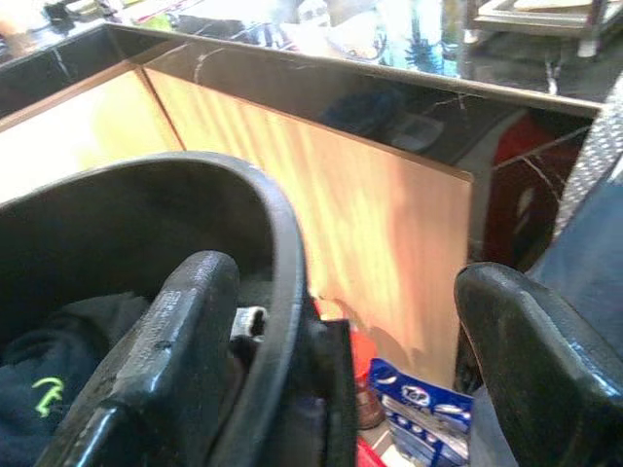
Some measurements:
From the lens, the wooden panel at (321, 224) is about 78.8 centimetres away.
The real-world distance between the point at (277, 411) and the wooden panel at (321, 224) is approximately 69.7 centimetres.
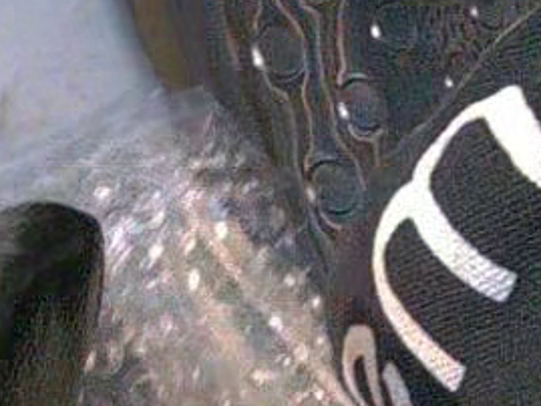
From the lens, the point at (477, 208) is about 10.1 centimetres away.
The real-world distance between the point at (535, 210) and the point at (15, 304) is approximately 5.9 centimetres.
